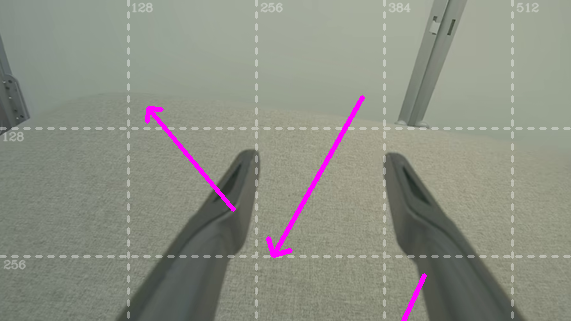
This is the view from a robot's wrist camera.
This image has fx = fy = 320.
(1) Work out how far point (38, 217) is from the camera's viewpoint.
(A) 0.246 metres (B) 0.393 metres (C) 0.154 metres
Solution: A
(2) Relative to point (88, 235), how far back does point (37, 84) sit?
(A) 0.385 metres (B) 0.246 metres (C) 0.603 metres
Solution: A
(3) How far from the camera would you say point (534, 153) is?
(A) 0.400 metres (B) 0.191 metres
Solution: A
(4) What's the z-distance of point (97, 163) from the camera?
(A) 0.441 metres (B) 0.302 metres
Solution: B
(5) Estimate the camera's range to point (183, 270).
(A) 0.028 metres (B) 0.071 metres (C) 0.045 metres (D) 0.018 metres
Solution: B
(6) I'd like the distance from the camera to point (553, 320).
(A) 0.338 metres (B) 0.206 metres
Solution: B
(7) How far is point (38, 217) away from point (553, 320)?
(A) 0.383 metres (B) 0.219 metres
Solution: A
